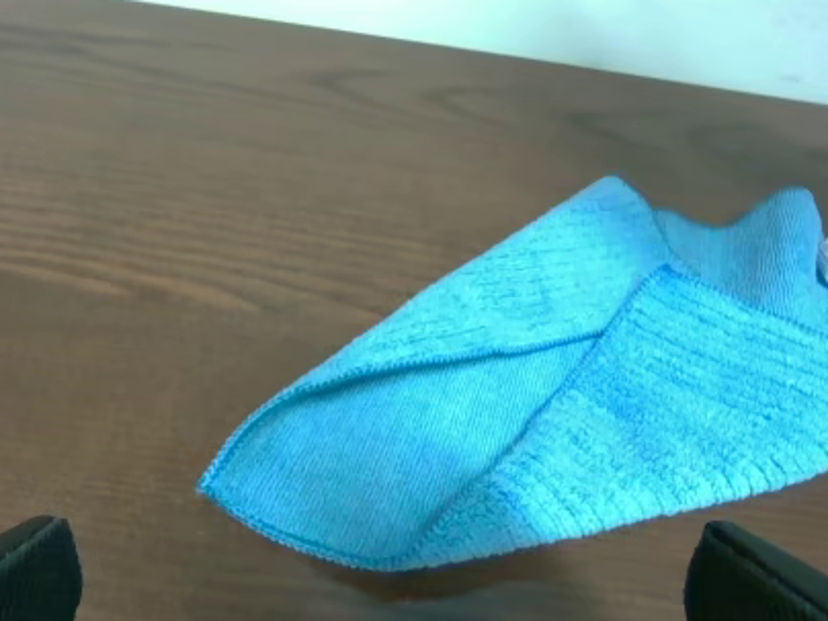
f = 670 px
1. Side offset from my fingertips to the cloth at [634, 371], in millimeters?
Right by 118 millimeters
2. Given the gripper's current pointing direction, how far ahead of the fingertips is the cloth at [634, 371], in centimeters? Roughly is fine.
19 centimeters
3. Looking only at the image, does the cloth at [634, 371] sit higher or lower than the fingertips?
Higher
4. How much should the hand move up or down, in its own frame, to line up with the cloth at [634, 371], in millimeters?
Down by 85 millimeters
